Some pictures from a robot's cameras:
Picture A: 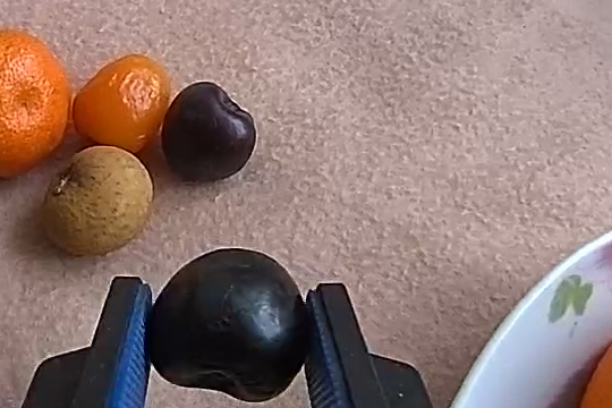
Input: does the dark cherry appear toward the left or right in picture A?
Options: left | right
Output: left
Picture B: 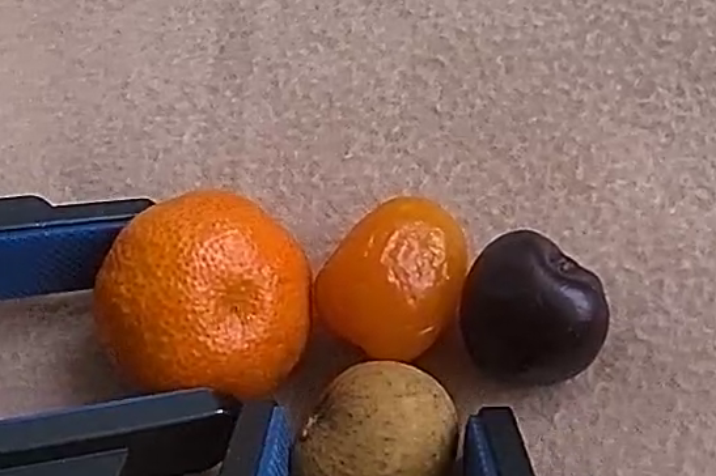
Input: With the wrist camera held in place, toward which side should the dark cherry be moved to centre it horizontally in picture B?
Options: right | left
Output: left
